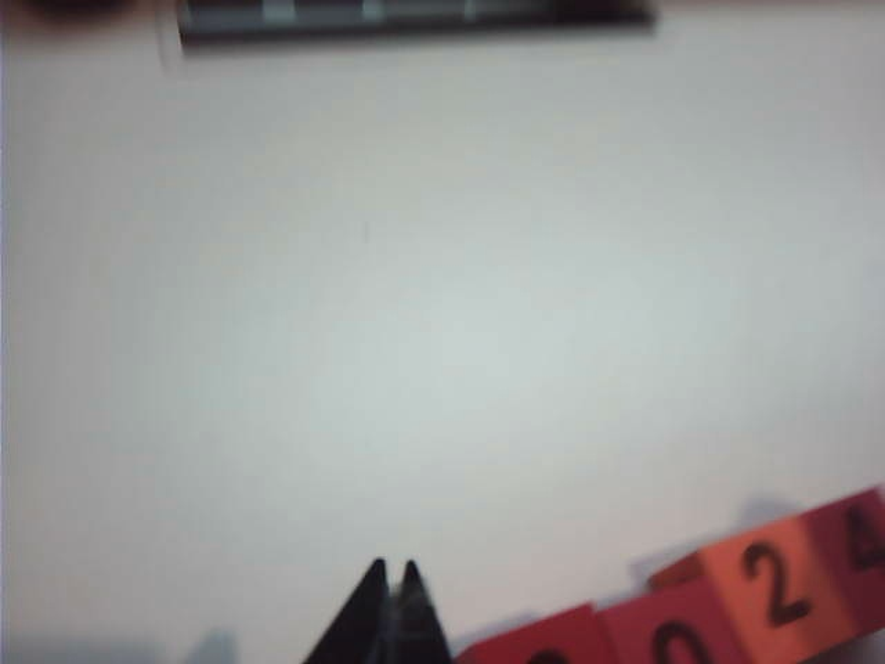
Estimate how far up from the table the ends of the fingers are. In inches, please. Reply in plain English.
To bring its tips level with the table, the hand must descend 7.5 inches.

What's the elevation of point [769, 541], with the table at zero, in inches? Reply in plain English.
Measured up from the table, point [769, 541] is at 2.1 inches.

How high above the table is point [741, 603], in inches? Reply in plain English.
Relative to the table, the height of point [741, 603] is 2.1 inches.

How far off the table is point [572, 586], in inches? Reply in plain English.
Measured up from the table, point [572, 586] is at 0.0 inches.

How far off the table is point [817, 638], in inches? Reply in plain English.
Measured up from the table, point [817, 638] is at 2.1 inches.

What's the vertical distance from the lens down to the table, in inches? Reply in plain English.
The lens's height over the table is 11.5 inches.

